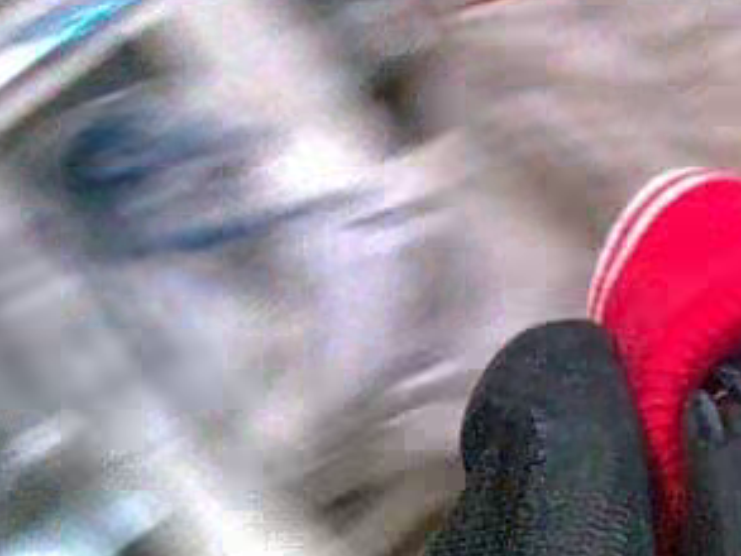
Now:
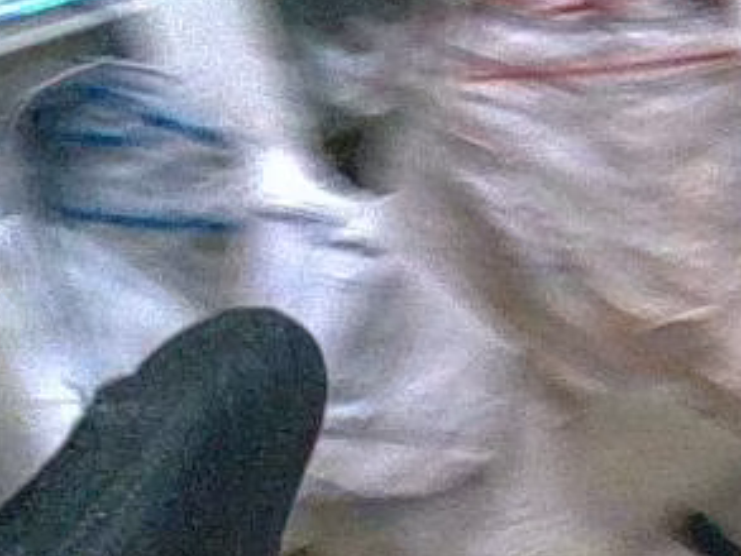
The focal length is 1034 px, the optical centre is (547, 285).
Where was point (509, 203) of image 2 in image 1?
[550, 122]
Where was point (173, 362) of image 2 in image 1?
on the gripper
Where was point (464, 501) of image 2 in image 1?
hidden
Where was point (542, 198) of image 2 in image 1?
[581, 109]
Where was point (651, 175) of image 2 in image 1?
[685, 57]
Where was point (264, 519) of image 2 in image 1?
on the gripper
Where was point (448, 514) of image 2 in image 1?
hidden
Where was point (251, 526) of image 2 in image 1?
on the gripper
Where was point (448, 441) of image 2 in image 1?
hidden
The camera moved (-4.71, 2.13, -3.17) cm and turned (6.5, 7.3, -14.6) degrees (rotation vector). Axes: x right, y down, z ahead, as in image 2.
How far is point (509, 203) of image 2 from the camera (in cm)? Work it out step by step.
Same point in image 1: (550, 122)
Lens distortion: small
Corrected for the turn = (550, 122) rotated by (-6.5, -7.3, 14.6) degrees = (446, 228)
Disparity in x = 446 - 509 = -63 px
Pixels from centre = 446 - 547 = -101 px
Depth = (focal length * move right - pixels from centre * move ahead) / disparity = (1034 * (-4.71) - (-101) * (-3.17)) / (-63) = (-4870.14 - 320.17) / (-63) = -5190.31 / (-63) = 82.4 cm
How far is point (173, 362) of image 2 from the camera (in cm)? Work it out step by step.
Same point in image 1: it moves with the camera, so can't triangulate
Depth by eye ≈ 8.3 cm
